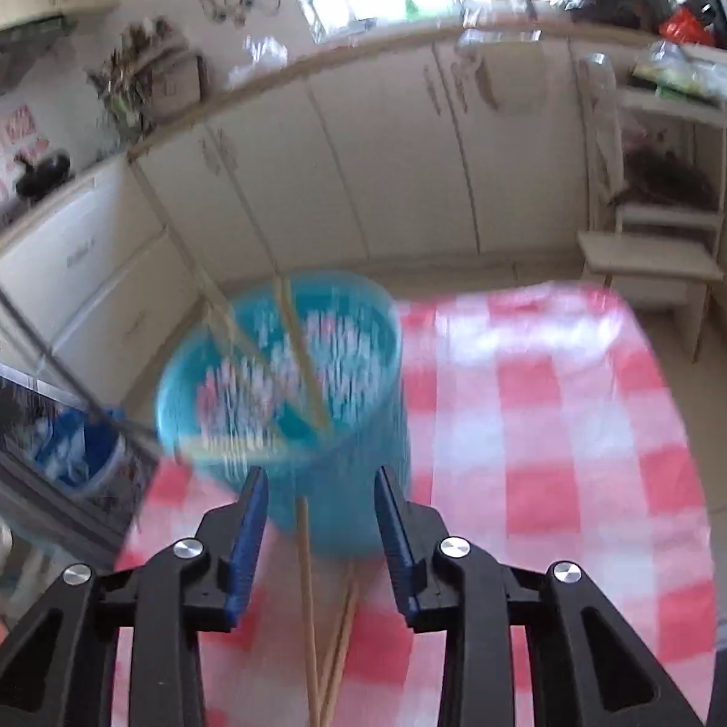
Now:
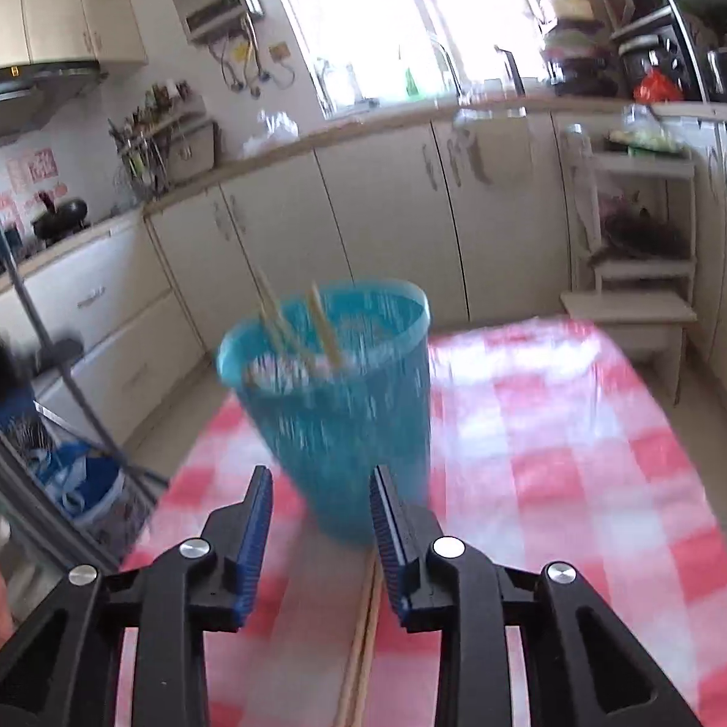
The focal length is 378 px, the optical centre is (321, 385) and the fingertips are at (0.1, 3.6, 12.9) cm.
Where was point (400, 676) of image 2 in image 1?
[373, 684]
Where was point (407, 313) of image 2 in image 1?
[381, 323]
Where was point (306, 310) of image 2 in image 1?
[269, 307]
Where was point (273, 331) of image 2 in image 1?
[226, 346]
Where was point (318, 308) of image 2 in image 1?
[287, 302]
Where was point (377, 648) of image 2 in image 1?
[351, 655]
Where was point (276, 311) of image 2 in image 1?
[227, 323]
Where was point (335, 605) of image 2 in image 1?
[315, 610]
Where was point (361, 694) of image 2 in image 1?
[331, 702]
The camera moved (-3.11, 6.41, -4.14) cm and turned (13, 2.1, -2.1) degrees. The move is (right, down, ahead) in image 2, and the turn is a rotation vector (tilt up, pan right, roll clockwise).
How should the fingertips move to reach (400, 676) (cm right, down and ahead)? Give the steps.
Same point in image 1: (373, 684)
Lens distortion: too large to triangulate
Depth by eye ≈ 17.4 cm
Right of the camera ≈ 4.8 cm
Down from the camera ≈ 17.5 cm
Offset = (right, down, depth) − fingertips = (4.8, 17.5, 17.4) − (0.1, 3.6, 12.9) = (4.7, 13.9, 4.5) cm
Between the fingers? no
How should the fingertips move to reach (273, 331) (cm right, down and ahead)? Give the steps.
Same point in image 1: (226, 346)
Lens distortion: small
Without the rotation = (226, 346) rotated by (-13, -2.1, 2.1) degrees = (211, 428)
Parallax in y = 428 − 331 = 97 px
Pixels from centre = 428 − 385 = 43 px
Depth = (focal length × move down − pixels from centre × move ahead) / parallax = (378 × 6.41 − 43 × (-4.14)) / 97 = (2422.98 − (-178.02)) / 97 = 2601 / 97 = 26.8 cm
Right of the camera = (x − centre x) × depth / focal length = (273 − 321) × 26.8 / 378 = -3.4 cm
Down from the camera = (y − centre y) × depth / focal length = (331 − 385) × 26.8 / 378 = -3.8 cm
Offset = (right, down, depth) − fingertips = (-3.4, -3.8, 26.8) − (0.1, 3.6, 12.9) = (-3.5, -7.4, 13.9) cm
Between the fingers? no
